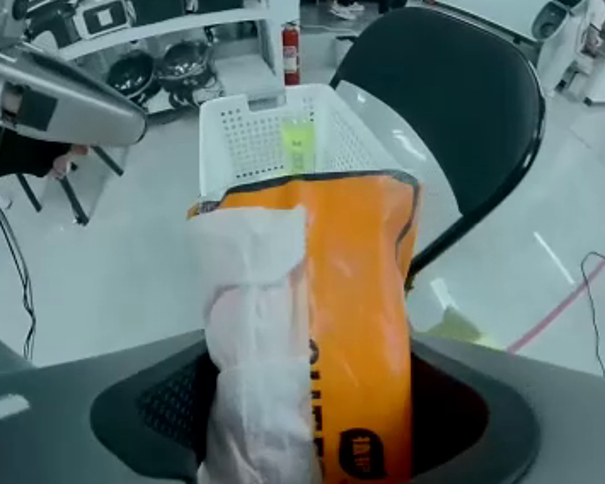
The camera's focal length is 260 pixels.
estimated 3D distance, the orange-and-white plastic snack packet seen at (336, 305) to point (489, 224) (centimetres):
127.9
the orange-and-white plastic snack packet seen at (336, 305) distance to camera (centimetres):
6.1
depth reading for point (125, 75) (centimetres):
117.1
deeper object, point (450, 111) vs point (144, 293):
point (144, 293)
